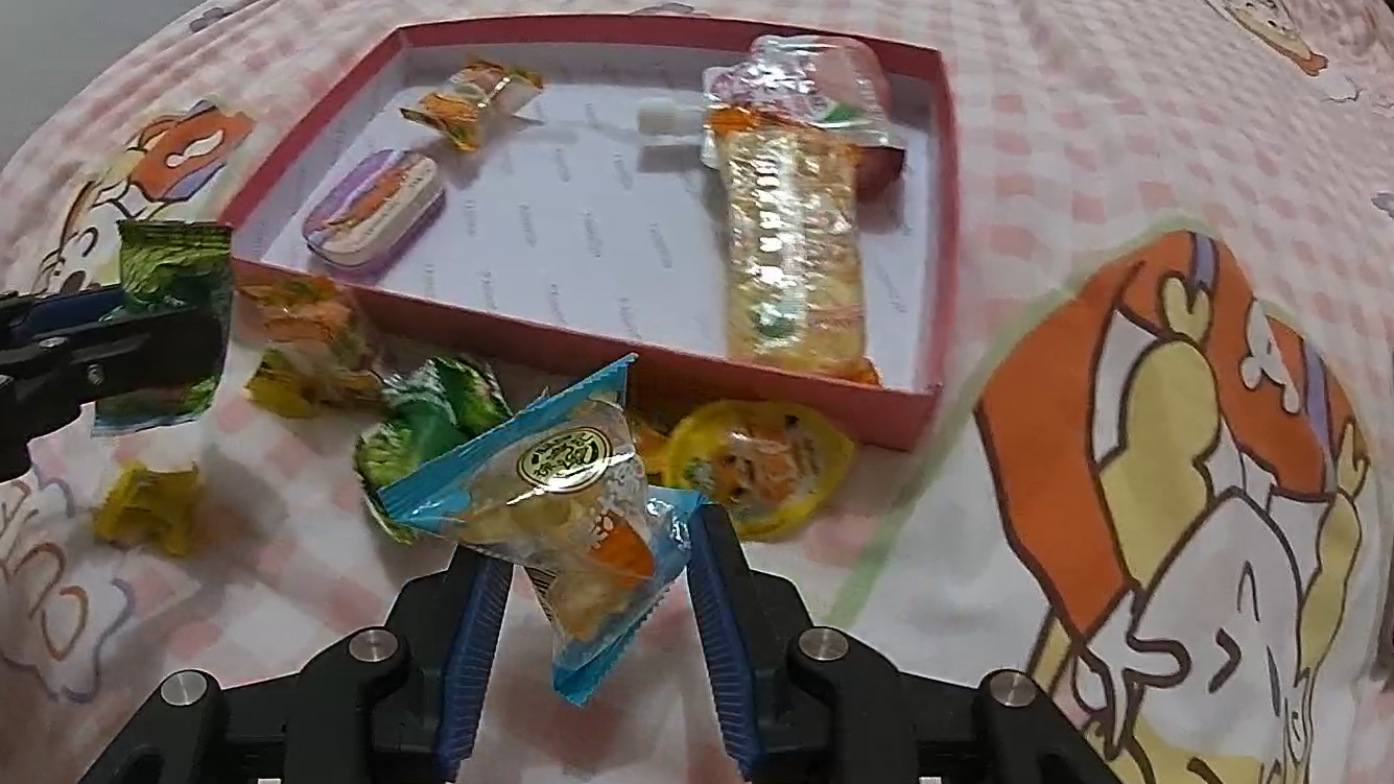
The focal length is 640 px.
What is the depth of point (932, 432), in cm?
16.3
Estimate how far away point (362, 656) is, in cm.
7.4
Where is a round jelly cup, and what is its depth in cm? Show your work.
Pixel: (756, 464)
Opposite edges: (688, 413), (824, 505)
Apparent size = sqrt((824 - 688)^2 + (505 - 413)^2) = 164 px
Real size: about 4.3 cm
Depth = focal length * real size / apparent size = 640 * 4.3 / 164 = 16.8 cm
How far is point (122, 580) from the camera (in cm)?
16.3
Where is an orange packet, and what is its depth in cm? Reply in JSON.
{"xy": [308, 337], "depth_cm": 18.9}
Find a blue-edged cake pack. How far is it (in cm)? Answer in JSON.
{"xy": [572, 505], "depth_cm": 10.5}
